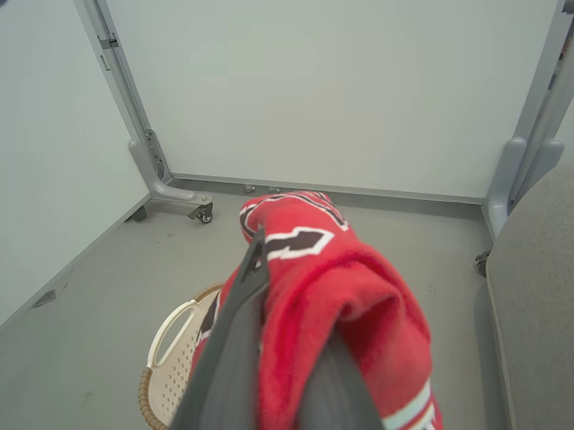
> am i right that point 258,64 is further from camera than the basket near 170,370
Yes.
